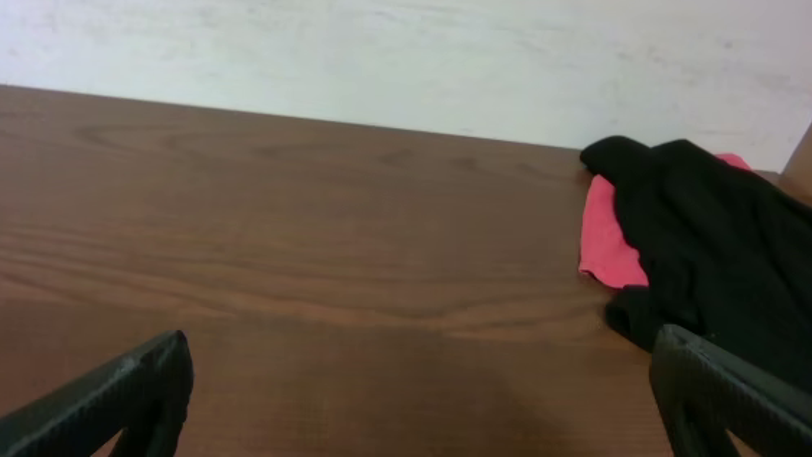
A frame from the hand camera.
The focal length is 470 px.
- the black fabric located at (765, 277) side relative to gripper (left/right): right
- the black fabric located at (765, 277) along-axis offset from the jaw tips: 10.5 inches
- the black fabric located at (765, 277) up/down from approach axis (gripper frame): down: 6.3 inches
